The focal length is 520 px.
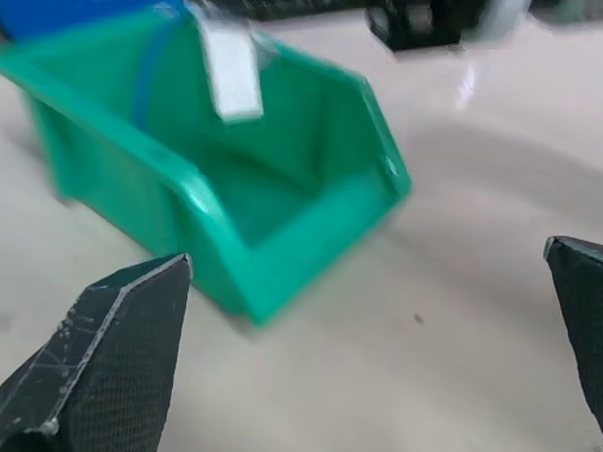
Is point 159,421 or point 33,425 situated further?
point 159,421

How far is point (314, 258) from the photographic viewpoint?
23.2 cm

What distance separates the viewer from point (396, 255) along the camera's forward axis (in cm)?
27.1

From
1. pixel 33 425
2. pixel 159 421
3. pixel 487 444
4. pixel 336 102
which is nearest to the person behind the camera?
pixel 33 425

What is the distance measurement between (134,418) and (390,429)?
0.470ft

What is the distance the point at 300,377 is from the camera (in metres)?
0.212

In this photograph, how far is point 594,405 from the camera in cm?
8.2

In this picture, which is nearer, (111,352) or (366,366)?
(111,352)

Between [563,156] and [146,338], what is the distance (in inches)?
13.93

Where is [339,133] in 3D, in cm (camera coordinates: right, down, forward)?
(2.1, -5.0, 28.0)

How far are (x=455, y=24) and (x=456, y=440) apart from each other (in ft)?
0.499

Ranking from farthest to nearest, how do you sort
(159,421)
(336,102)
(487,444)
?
(336,102) > (487,444) > (159,421)

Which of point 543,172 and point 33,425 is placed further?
point 543,172

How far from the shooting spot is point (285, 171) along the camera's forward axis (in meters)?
0.309

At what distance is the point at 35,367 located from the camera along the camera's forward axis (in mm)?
64

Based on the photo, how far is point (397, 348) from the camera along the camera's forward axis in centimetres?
22.3

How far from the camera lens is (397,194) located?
0.876 ft

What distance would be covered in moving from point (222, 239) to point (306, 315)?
60 mm

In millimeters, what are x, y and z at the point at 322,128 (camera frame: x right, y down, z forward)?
(12, -54, 286)

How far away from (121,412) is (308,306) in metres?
0.177

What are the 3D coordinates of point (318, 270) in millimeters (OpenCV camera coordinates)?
(8, 20, 235)

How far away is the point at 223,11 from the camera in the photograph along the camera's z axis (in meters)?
0.167

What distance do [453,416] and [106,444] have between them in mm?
163
